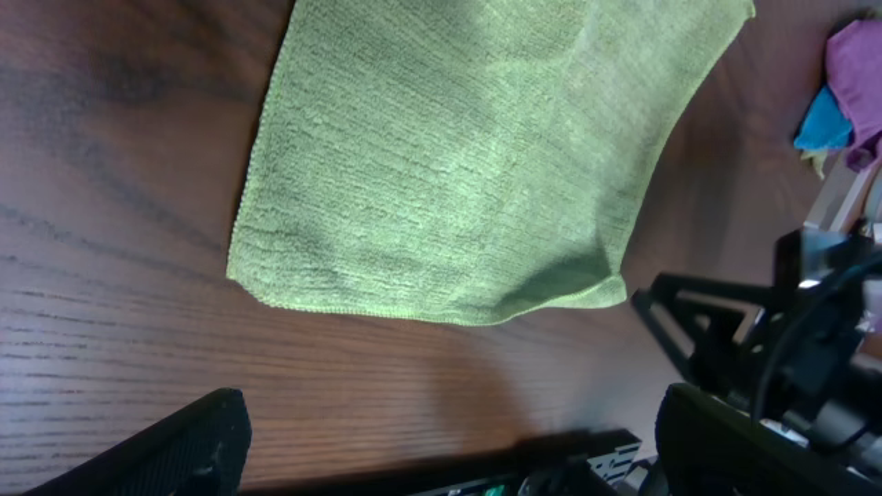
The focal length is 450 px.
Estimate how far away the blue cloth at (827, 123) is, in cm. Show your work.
Physical size ≈ 6.4 cm
Edges: (806, 114), (849, 133)
Apparent size = √((849 - 806)² + (133 - 114)²) = 47 px
Depth = focal length × physical size / apparent size = 450 × 6.4 / 47 = 61.3 cm
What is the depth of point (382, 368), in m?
0.269
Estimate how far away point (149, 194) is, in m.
0.163
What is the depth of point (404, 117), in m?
0.216
